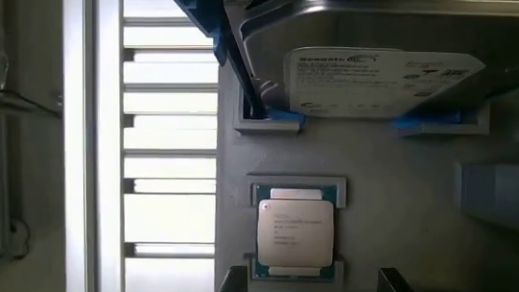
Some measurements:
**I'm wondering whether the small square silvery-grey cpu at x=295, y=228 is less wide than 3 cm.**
nope

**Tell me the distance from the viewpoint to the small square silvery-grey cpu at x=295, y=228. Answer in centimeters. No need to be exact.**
21

